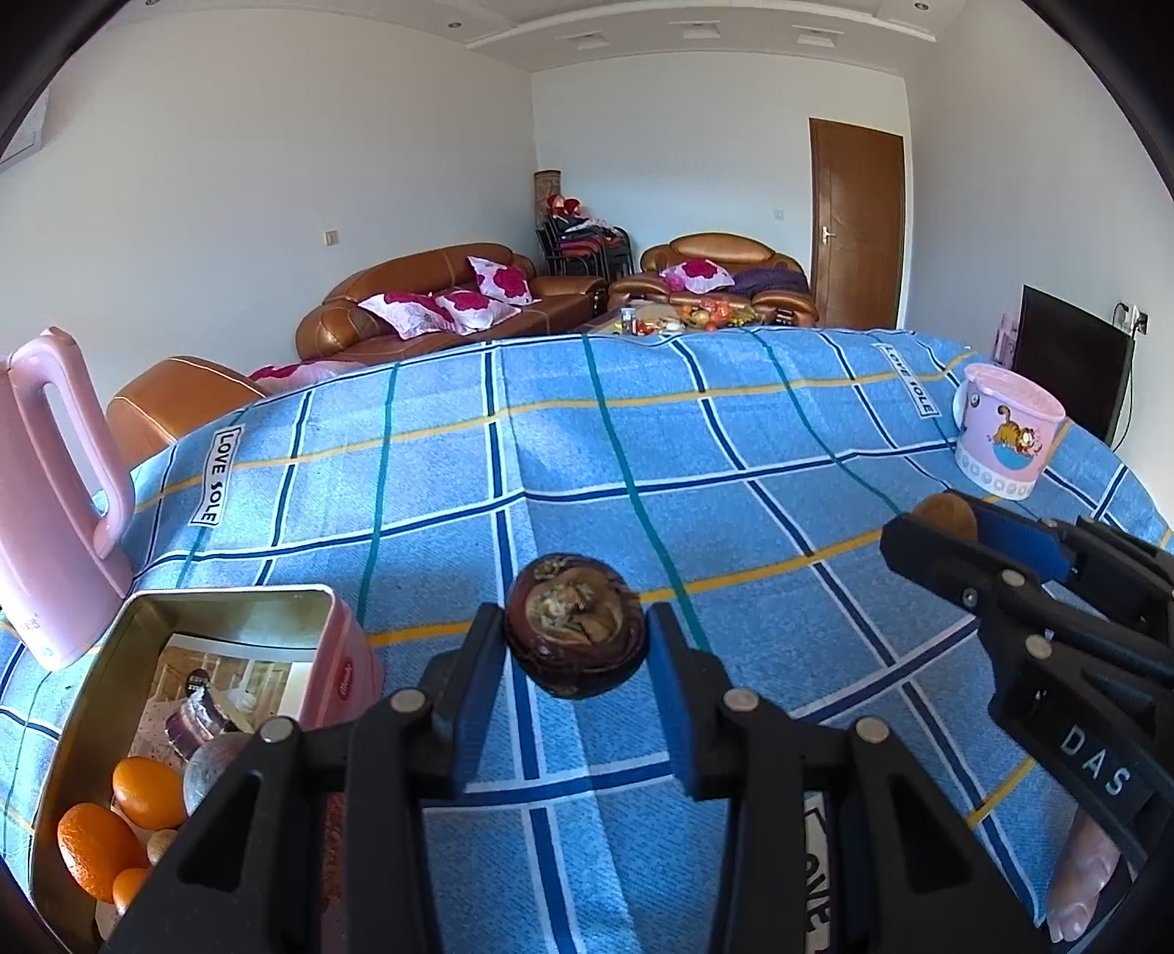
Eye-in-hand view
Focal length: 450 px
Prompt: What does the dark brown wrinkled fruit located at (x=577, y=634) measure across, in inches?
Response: The dark brown wrinkled fruit located at (x=577, y=634): about 1.4 inches.

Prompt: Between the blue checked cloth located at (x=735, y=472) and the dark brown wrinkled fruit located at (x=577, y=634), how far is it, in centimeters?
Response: That's roughly 20.5 centimeters.

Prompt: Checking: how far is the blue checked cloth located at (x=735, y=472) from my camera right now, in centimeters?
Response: Looks like 27.5 centimeters.

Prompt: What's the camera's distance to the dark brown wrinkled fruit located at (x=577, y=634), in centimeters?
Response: I'd estimate 10.6 centimeters.

